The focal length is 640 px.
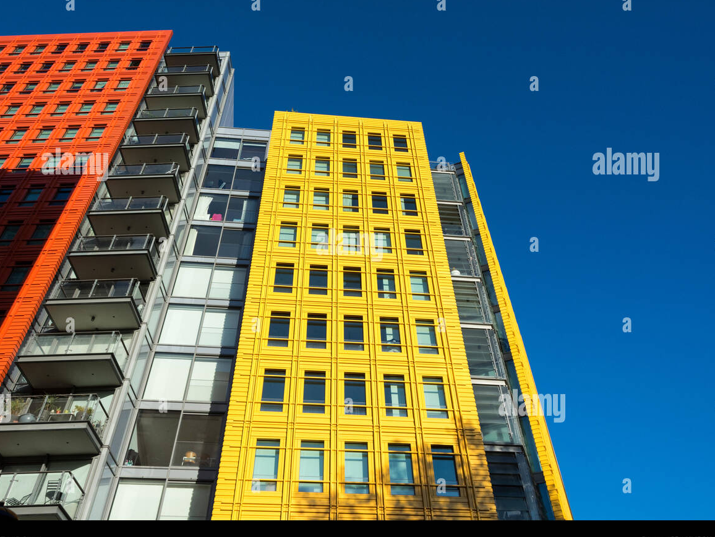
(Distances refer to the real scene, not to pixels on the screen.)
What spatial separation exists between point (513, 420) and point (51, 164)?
91.6 ft

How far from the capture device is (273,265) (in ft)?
91.7

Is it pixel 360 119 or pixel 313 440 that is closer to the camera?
pixel 313 440

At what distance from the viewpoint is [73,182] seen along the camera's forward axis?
33480 mm

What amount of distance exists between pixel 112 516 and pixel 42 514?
2852 millimetres

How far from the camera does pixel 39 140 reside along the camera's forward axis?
125ft

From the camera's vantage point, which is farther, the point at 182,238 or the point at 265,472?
the point at 182,238

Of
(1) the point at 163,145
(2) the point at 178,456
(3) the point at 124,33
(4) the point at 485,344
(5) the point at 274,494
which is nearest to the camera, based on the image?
(5) the point at 274,494

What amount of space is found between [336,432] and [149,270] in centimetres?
1254

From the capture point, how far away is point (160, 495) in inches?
876

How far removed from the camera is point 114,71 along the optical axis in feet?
147

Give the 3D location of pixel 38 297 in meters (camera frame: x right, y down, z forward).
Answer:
(-13.43, 1.24, 26.67)

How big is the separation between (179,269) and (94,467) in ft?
40.3

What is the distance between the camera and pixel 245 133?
41.8 meters

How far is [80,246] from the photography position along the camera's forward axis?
2930 cm

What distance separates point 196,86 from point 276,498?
30.5 metres

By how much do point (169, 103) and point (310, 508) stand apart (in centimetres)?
3005

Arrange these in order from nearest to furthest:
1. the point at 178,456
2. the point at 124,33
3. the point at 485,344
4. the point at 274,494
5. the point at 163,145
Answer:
the point at 274,494, the point at 178,456, the point at 485,344, the point at 163,145, the point at 124,33

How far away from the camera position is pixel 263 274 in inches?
1076

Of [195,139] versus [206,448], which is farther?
[195,139]

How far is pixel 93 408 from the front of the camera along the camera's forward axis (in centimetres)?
2239
